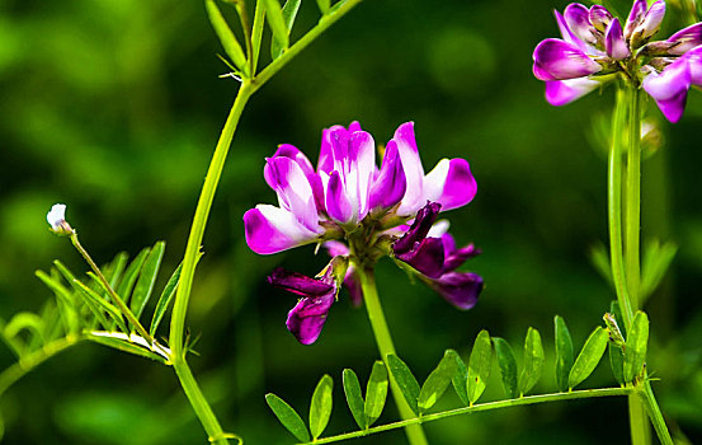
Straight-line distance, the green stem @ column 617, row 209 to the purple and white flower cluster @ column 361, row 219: 29 millimetres.
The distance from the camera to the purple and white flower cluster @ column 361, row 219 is 167 millimetres.
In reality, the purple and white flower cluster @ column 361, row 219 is 26 millimetres wide.
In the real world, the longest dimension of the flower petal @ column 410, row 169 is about 10 millimetres.
